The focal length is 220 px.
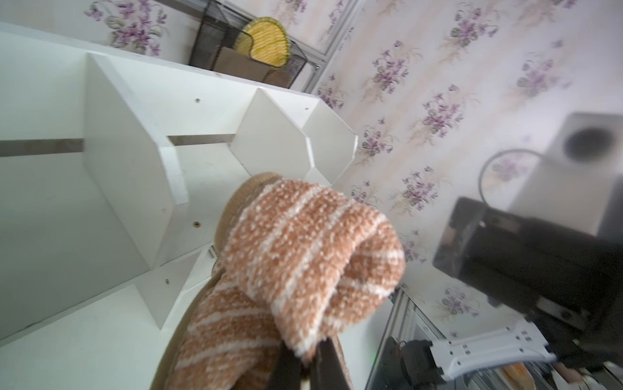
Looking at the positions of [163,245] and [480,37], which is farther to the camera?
[480,37]

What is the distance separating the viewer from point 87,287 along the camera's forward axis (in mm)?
169

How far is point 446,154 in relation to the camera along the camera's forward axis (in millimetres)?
704

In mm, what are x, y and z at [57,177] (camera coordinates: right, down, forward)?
(-235, -15, 202)

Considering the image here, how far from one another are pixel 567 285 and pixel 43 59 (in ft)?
1.342

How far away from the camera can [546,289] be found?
0.173 metres

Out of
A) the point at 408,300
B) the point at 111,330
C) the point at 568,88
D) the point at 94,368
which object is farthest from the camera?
the point at 408,300

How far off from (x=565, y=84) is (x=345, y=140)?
1.880ft

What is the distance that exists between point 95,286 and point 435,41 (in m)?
0.861

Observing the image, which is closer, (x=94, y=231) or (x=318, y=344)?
(x=318, y=344)

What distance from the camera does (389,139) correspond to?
0.774 meters

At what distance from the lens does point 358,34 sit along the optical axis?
0.740 m

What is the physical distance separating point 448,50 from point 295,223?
799 millimetres

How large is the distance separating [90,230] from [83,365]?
25.4cm

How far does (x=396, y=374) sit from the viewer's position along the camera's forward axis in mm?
527

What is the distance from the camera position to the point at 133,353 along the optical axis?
13.35 inches

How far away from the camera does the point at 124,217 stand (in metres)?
0.203

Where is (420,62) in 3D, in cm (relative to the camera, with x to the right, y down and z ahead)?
(32.9, -37.8, 68.0)

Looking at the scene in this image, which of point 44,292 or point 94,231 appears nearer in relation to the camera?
point 44,292

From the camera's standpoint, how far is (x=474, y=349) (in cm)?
44.3

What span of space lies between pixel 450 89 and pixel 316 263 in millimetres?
785

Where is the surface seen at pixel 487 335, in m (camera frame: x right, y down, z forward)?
(0.344, 0.257, 0.445)

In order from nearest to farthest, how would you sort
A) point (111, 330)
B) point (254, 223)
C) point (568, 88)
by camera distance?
point (254, 223), point (111, 330), point (568, 88)
